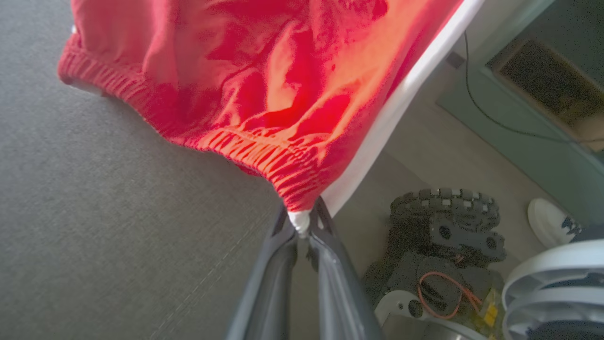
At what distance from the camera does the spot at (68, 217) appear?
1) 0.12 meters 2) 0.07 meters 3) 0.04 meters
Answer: 1)
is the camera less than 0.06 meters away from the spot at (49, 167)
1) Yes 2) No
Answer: 2)
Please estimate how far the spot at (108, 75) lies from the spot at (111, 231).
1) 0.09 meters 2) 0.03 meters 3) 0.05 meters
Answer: 1)
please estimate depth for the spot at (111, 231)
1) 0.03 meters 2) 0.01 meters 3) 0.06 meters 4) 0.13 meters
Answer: 4)
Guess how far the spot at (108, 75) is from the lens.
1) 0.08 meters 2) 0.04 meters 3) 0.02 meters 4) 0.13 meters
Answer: 4)
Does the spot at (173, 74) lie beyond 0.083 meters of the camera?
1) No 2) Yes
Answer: 2)
